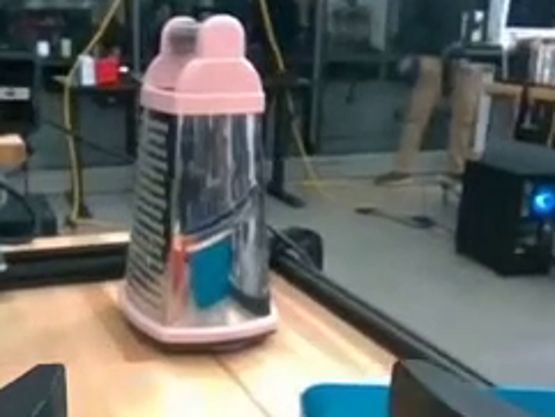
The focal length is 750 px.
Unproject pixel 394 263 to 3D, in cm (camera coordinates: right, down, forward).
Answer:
(55.8, 27.6, 375.1)

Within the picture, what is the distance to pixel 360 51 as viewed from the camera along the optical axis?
5.38 metres

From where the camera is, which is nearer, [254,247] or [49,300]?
[254,247]

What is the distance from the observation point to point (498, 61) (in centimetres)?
439.6

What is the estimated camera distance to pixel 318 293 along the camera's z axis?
723 millimetres

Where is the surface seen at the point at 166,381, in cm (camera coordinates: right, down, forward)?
(-8.2, 12.8, 54.0)

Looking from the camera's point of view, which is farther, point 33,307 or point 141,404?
point 33,307

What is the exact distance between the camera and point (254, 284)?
0.60 metres

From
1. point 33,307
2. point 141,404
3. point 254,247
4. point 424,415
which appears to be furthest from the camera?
point 33,307

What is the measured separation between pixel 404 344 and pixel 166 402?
0.662 ft

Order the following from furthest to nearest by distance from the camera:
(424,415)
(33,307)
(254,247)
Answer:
(33,307) → (254,247) → (424,415)

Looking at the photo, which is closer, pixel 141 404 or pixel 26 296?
pixel 141 404

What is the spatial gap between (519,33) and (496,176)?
39.41 inches

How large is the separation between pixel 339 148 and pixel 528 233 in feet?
6.60

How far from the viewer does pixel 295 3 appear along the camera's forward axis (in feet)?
16.60

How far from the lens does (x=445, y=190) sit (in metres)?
4.91

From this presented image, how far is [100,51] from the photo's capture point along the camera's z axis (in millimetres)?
4347

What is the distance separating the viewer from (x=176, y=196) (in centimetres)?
57.1

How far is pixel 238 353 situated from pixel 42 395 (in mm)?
514

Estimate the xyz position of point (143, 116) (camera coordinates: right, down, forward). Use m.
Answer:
(-0.111, -0.075, 0.615)

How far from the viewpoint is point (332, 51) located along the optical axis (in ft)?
17.35

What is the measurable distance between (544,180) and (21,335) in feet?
10.78

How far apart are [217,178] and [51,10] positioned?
396.3cm
